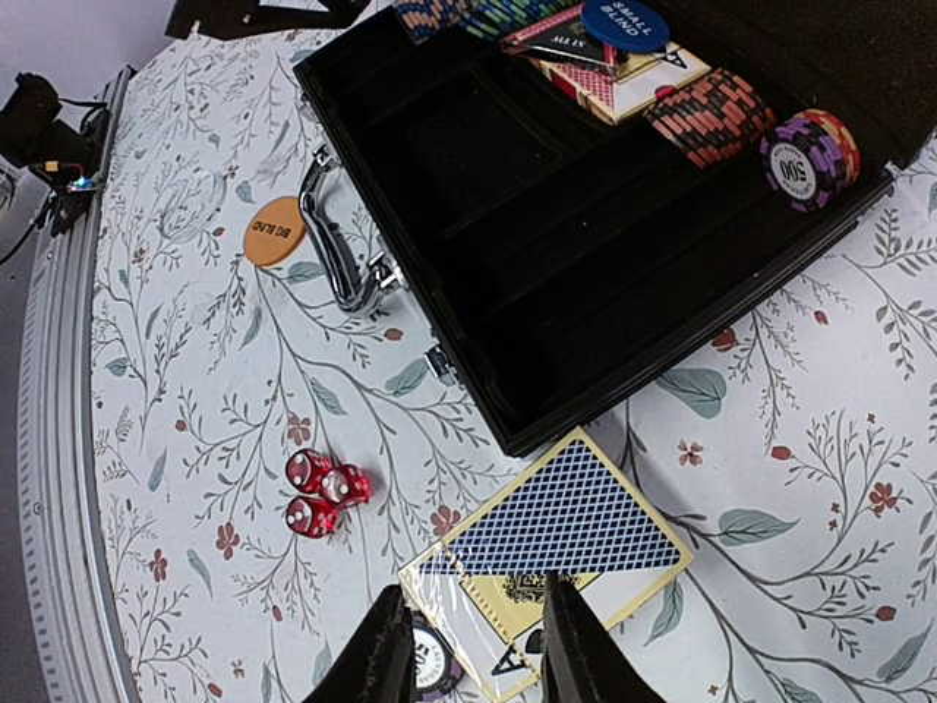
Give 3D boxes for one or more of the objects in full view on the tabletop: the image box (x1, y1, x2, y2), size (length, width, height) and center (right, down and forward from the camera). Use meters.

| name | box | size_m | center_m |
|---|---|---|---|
| red dice | [285, 496, 338, 539] | [0.018, 0.018, 0.016] | [-0.068, 0.074, 0.208] |
| red dice | [322, 464, 373, 508] | [0.017, 0.016, 0.016] | [-0.052, 0.059, 0.208] |
| red dice | [285, 450, 334, 494] | [0.019, 0.018, 0.016] | [-0.071, 0.055, 0.216] |

